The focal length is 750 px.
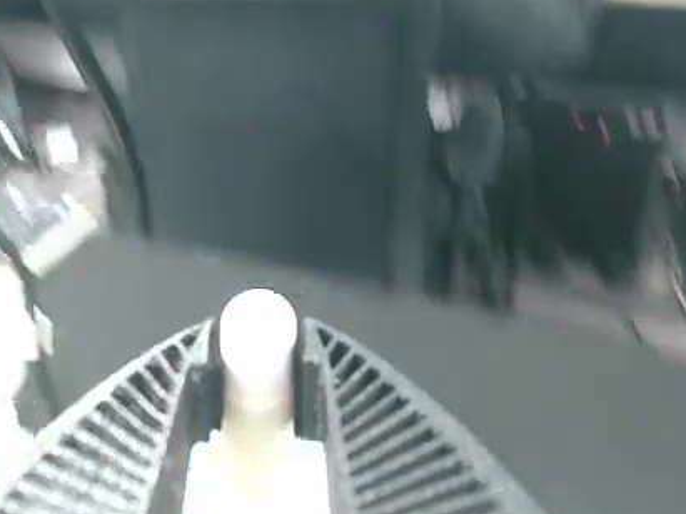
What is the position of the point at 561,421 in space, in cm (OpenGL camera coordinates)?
(13.1, -9.8, -46.4)

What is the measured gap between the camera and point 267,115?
2.328 ft

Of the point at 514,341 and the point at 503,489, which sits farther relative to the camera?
the point at 514,341

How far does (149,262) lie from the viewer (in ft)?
2.086

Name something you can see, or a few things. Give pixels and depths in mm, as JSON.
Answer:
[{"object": "white round-tipped stick", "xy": [259, 332], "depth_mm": 123}]

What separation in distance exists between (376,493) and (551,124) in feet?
5.207

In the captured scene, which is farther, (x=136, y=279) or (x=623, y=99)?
(x=623, y=99)

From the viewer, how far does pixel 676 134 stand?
5.047 feet

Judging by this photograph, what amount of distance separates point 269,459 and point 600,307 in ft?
5.232

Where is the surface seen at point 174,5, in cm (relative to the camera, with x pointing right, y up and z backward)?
(-15.5, 23.2, -67.8)

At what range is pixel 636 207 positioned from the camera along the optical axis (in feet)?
5.334

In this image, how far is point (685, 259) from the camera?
169.5cm

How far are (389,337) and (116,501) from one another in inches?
17.65

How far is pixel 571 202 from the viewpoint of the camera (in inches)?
65.39

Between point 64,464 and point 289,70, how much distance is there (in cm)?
62.0

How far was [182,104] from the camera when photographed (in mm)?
737

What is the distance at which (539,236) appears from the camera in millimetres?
1743

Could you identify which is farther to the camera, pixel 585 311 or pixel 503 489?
pixel 585 311
